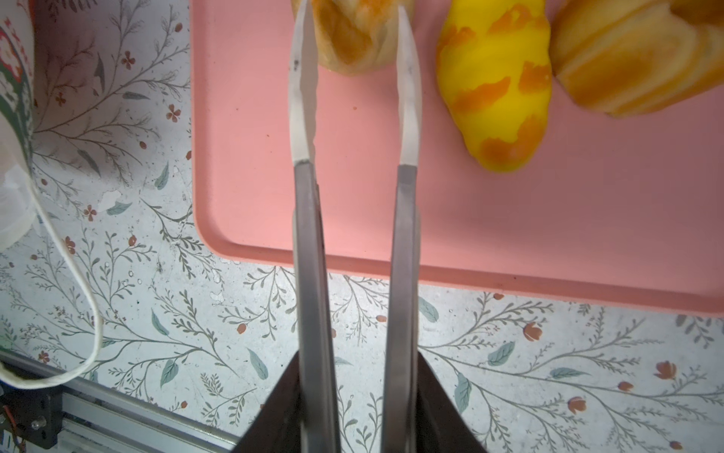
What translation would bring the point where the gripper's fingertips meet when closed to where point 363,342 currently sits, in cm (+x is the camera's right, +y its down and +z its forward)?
(0.4, 4.2, 11.0)

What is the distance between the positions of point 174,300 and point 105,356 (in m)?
0.112

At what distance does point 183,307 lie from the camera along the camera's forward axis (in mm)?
236

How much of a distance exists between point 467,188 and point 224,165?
7.53 inches

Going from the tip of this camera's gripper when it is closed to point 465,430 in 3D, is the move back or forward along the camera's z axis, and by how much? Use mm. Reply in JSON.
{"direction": "back", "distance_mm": 34}

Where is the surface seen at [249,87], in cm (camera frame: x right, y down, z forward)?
(-8.7, -9.8, 19.9)

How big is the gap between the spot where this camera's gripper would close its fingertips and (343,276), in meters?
0.109

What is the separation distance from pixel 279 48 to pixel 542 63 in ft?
0.568

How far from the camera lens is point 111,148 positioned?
9.27 inches

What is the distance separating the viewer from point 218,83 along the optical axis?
0.204 meters

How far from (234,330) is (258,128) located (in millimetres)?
166

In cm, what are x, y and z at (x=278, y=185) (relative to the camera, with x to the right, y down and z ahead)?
(-6.4, -2.6, 20.2)

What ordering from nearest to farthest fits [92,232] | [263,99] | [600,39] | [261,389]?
[600,39] < [263,99] < [261,389] < [92,232]

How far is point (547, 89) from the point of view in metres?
0.134

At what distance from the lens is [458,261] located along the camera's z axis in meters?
0.182

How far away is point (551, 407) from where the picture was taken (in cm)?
18.1

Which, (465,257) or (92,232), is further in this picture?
(92,232)

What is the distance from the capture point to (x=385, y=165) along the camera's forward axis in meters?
0.185

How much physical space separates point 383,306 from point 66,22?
1.217 feet

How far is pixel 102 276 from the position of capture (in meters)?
0.252

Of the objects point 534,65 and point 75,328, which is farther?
point 75,328

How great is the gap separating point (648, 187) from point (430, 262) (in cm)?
13.9

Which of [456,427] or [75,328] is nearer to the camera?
[456,427]

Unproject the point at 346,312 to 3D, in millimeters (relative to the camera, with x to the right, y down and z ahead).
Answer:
(-10, 70, 205)

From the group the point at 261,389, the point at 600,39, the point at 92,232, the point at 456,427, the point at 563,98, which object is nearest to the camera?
the point at 456,427

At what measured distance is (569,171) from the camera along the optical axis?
0.163 m

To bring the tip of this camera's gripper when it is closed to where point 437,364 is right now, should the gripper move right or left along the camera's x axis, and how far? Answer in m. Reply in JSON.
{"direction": "right", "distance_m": 0.061}
